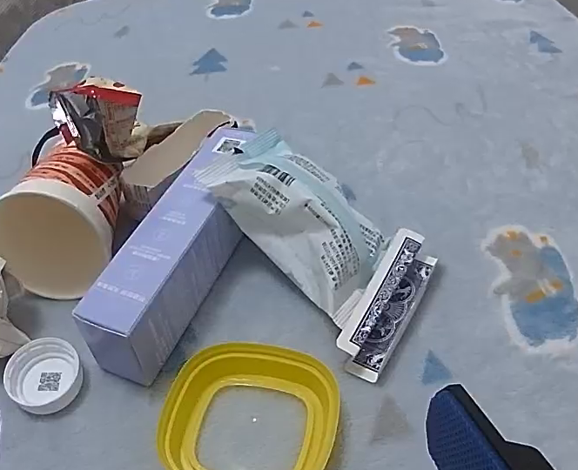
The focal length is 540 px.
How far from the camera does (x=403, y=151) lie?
363mm

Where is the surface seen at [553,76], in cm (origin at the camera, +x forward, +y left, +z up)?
(44.4, -25.2, 14.6)

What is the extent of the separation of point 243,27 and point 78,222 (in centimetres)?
35.3

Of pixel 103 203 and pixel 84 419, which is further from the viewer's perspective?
pixel 103 203

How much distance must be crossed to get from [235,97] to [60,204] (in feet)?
0.711

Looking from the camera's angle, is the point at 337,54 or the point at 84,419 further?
the point at 337,54

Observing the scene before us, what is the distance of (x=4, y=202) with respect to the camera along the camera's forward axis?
0.784ft

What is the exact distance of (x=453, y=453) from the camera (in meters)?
0.102

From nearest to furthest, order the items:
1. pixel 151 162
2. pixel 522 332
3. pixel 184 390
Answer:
pixel 184 390, pixel 522 332, pixel 151 162

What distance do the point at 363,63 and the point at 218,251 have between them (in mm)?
266

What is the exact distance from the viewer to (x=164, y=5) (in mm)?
592

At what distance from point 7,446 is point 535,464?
0.744 ft

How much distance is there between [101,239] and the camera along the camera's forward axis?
25.3 centimetres

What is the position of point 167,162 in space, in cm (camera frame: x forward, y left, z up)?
(30.2, 7.0, 4.2)

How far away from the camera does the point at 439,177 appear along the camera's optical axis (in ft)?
1.122

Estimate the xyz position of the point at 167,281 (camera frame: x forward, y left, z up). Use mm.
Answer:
(232, 53, -21)

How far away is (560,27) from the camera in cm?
53.2

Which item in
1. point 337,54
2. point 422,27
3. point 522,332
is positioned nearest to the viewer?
point 522,332

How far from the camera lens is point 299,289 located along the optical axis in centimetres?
28.0

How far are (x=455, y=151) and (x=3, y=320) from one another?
30.5 cm

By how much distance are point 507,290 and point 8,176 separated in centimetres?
34.9

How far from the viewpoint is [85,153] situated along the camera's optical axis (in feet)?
0.906

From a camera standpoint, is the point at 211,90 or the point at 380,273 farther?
the point at 211,90
